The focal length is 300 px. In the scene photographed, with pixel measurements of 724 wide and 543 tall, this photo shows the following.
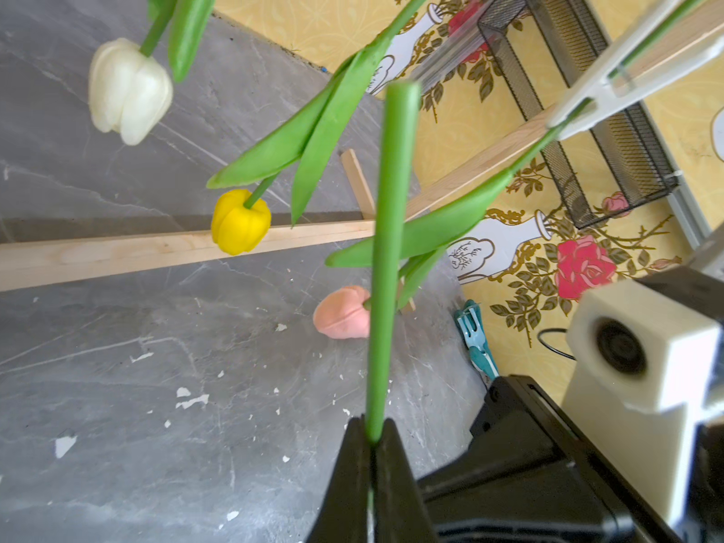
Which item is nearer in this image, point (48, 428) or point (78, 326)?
point (48, 428)

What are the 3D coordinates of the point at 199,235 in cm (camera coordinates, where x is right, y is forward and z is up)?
(-12.9, 24.3, 2.7)

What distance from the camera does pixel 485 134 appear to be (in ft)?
2.27

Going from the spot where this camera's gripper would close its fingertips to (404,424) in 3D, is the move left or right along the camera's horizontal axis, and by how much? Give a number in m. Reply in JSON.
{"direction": "right", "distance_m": 0.056}

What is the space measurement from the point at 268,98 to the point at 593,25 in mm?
592

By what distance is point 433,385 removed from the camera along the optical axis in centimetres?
49.0

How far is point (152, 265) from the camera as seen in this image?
0.23m

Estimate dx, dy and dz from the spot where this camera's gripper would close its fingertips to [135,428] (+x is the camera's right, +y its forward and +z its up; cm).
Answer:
(-15.7, 11.6, -5.3)

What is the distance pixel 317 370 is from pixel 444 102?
68.5 centimetres

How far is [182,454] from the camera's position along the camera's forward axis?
226mm

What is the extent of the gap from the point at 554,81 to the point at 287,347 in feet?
2.26

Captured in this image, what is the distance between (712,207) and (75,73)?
2.870ft

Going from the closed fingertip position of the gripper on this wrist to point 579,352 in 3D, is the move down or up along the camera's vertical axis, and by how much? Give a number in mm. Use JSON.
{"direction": "up", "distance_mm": 20}

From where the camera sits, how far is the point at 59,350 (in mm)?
198

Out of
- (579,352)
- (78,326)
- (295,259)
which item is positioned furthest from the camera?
(295,259)

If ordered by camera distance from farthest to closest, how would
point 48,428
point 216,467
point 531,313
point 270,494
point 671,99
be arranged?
point 531,313
point 671,99
point 270,494
point 216,467
point 48,428

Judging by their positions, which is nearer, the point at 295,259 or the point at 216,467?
the point at 216,467

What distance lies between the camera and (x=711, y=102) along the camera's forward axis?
1.593 ft

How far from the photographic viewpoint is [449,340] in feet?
1.90

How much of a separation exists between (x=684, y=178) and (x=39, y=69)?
0.84 meters

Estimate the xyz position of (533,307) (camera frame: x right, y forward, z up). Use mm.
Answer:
(389, 683, -74)

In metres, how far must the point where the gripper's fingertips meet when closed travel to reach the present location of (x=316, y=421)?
0.24

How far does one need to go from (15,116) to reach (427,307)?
530 mm

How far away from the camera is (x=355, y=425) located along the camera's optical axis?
0.09 meters

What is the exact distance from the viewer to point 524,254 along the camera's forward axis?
679 millimetres

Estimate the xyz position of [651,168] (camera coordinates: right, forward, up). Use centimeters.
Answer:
(49.8, 50.9, 16.6)
